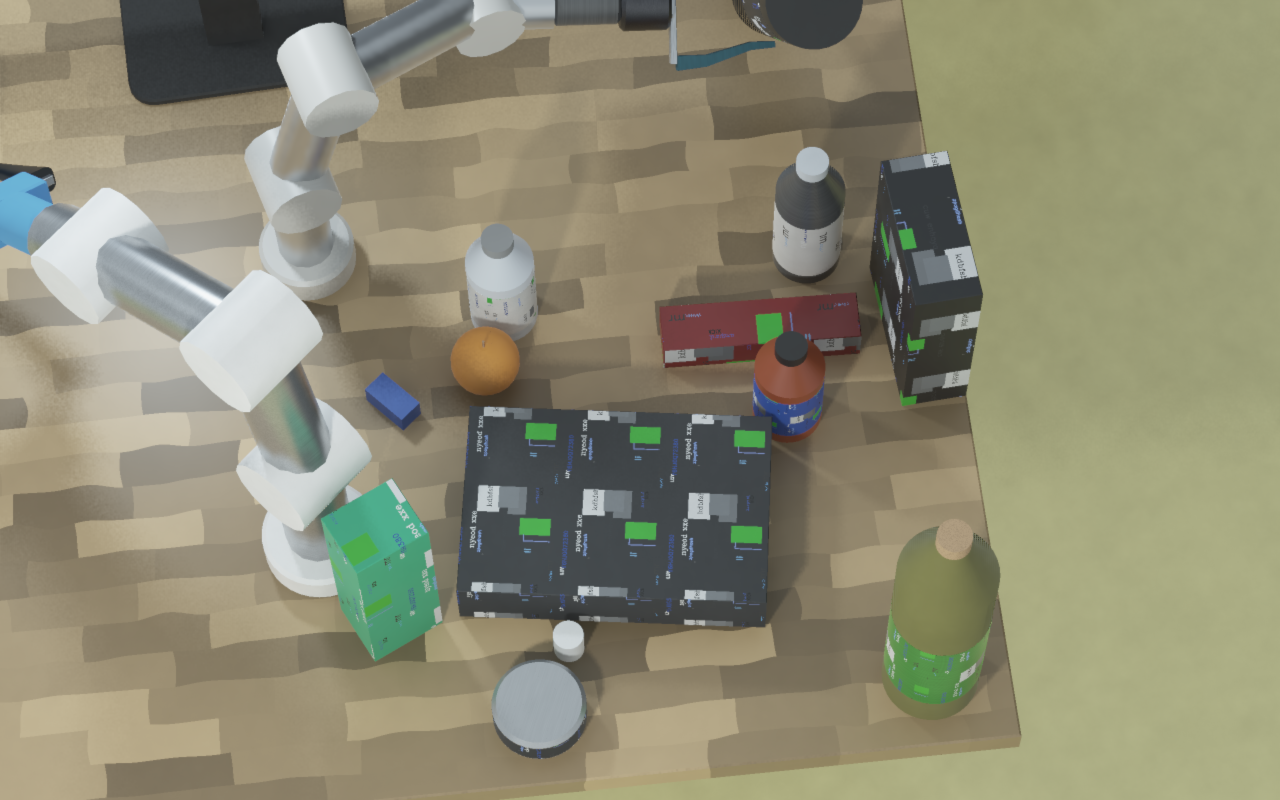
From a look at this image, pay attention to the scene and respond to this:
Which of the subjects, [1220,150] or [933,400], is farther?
[1220,150]

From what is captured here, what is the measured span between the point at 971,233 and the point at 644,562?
54.93 inches

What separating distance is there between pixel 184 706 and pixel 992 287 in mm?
1565

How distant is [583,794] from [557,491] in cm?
100.1

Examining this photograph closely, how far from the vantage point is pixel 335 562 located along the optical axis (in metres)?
3.06

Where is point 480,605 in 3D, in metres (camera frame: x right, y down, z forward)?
(-0.144, 0.186, 3.151)

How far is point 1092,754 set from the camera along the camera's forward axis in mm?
4108

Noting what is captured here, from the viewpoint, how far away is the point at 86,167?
11.114 ft

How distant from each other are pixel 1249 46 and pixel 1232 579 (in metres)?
0.76

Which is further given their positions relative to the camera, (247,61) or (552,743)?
(247,61)

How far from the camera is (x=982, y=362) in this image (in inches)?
170.73

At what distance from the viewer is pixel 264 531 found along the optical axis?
3.18m

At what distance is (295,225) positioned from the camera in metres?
3.20

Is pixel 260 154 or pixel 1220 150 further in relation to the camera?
pixel 1220 150

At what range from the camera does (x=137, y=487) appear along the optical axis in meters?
3.24

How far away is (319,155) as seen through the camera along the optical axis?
10.264ft

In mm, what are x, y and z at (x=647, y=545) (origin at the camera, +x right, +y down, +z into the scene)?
(7, 131, 3142)
